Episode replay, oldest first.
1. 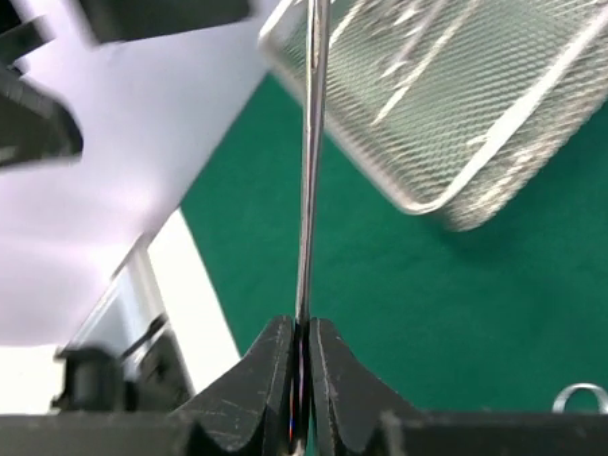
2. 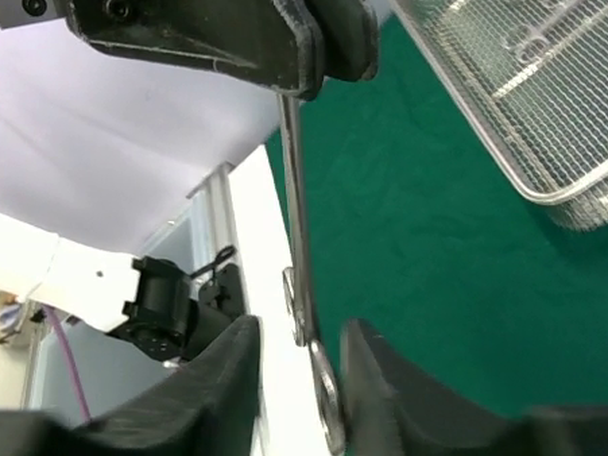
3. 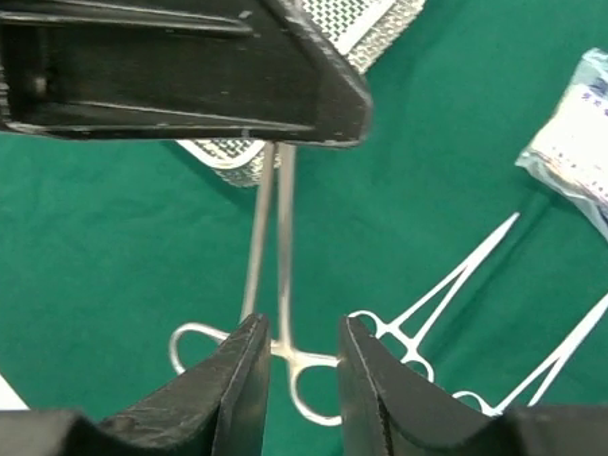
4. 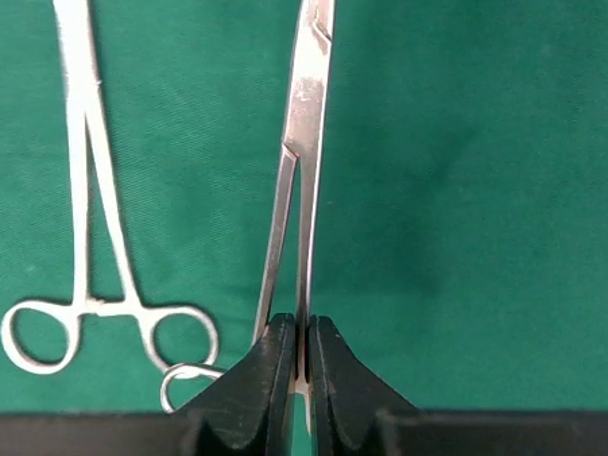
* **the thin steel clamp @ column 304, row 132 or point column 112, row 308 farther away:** point column 112, row 308
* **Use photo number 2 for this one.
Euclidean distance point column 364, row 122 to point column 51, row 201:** 48 cm
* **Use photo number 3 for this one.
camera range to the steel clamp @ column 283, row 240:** 42 cm
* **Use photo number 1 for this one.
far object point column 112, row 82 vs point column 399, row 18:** point column 112, row 82
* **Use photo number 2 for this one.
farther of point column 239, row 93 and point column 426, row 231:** point column 239, row 93
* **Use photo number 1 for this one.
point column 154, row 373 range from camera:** 62 cm
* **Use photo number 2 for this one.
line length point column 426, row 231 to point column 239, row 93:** 36 cm
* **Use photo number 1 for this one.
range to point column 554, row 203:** 37 cm
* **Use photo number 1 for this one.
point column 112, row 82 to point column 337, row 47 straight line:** 28 cm
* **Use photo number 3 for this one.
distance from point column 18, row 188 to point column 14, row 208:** 2 cm
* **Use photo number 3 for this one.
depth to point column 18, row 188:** 48 cm
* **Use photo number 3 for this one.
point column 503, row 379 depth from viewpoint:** 37 cm
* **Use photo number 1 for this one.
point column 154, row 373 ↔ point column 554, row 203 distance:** 47 cm
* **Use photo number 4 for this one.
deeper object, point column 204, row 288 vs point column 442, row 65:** point column 204, row 288
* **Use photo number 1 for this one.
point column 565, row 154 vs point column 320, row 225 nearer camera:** point column 565, row 154
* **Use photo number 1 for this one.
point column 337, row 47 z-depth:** 60 cm
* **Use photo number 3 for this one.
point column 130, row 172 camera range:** 46 cm
